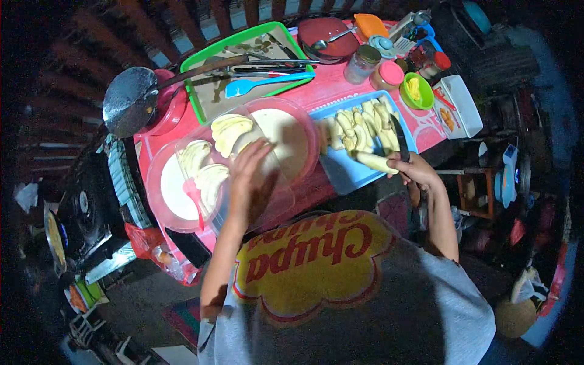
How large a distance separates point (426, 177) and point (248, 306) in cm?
37.5

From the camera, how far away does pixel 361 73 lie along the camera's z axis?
446 millimetres

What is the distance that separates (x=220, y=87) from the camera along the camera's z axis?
0.471 metres

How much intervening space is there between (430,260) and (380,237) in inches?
2.82

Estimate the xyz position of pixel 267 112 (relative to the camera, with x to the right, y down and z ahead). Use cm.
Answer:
(-8.3, -20.4, 46.6)

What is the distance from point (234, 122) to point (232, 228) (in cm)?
23.2

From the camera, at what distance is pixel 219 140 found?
38.6 cm

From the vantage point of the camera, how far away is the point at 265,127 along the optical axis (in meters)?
0.459

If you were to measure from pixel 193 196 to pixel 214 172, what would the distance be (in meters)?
0.103

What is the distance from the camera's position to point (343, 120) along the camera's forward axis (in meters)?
0.476

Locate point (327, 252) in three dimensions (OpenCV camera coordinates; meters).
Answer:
(0.033, 0.072, 0.204)

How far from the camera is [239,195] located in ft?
0.907

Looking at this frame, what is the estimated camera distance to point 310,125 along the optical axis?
0.440 metres

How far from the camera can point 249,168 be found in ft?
0.921

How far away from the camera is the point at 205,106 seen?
0.472 m

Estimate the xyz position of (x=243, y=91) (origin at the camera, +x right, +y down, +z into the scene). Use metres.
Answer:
(-0.163, -0.288, 0.476)
